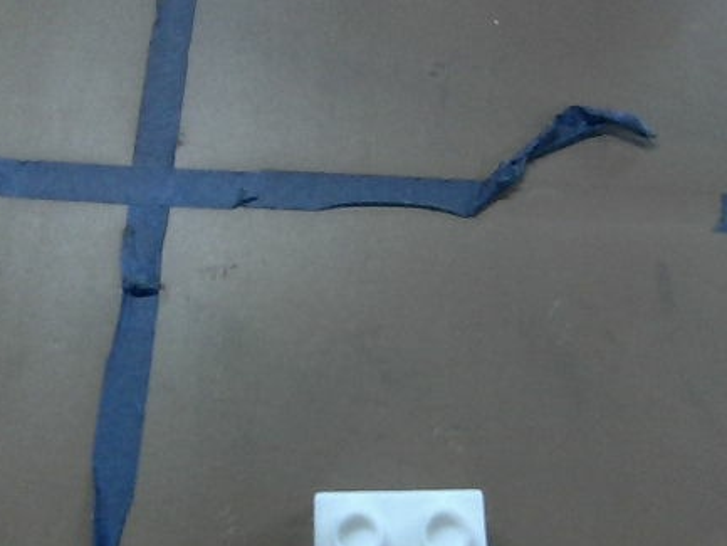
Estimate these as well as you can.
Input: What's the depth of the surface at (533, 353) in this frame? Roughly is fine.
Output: 176 mm
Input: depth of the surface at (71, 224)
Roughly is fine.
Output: 184 mm
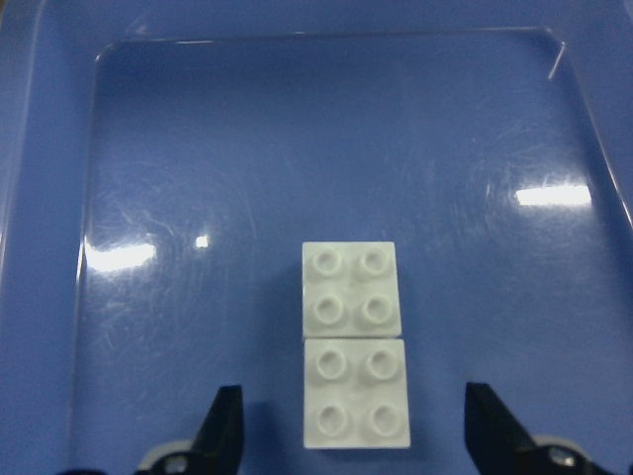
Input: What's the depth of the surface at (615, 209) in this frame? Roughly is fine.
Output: 192 mm
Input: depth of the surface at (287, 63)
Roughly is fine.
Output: 209 mm
